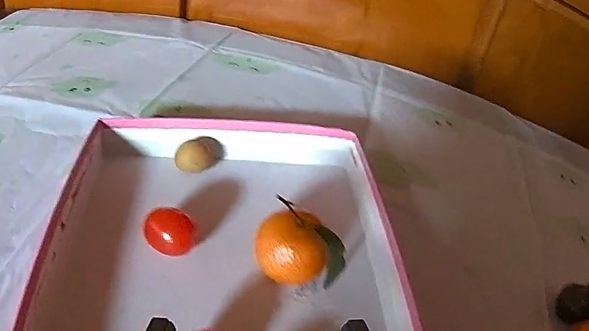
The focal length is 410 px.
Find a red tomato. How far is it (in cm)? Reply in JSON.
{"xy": [167, 228], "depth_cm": 21.6}
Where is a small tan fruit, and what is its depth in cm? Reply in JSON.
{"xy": [197, 155], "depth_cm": 26.8}
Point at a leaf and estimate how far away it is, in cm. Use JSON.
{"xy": [335, 249], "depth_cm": 20.9}
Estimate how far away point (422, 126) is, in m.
0.36
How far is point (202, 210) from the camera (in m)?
0.26
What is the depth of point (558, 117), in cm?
42.5
